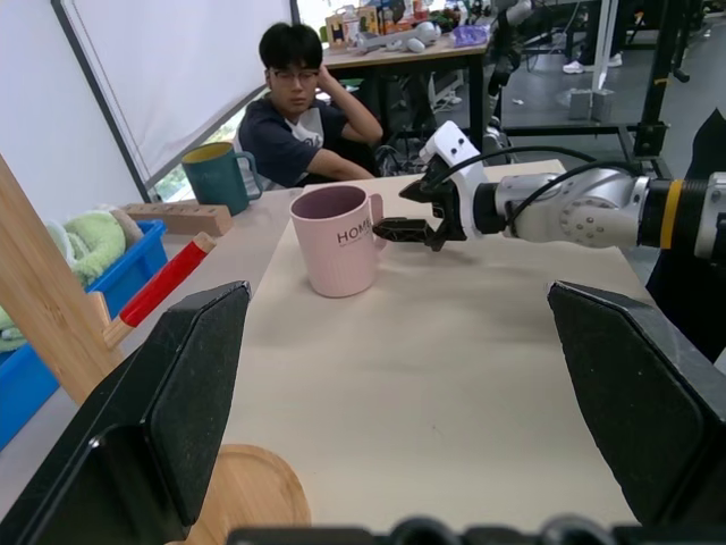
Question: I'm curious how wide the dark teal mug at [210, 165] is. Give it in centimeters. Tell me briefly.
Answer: Looks like 10.4 cm.

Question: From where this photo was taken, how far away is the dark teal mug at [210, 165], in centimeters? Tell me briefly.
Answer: Around 67.5 cm.

